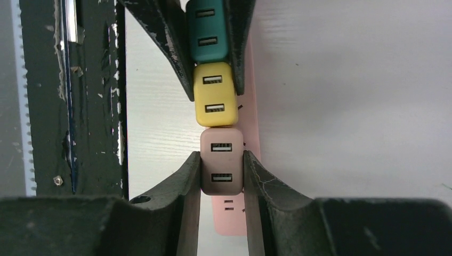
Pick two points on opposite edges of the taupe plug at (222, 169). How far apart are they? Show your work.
Real size ~ 4.0 cm
Edge pixels: (222, 127), (222, 195)
Size in pixels = 195 - 127 = 68 px
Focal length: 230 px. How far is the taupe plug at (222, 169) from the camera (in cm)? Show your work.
Depth = focal length * real size / size in pixels = 230 * 4.0 / 68 = 13.5 cm
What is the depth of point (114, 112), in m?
0.246
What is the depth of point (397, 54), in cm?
19.6
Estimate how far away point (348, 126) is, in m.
0.208
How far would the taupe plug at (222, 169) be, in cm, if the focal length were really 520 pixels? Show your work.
Depth = focal length * real size / size in pixels = 520 * 4.0 / 68 = 30.6 cm
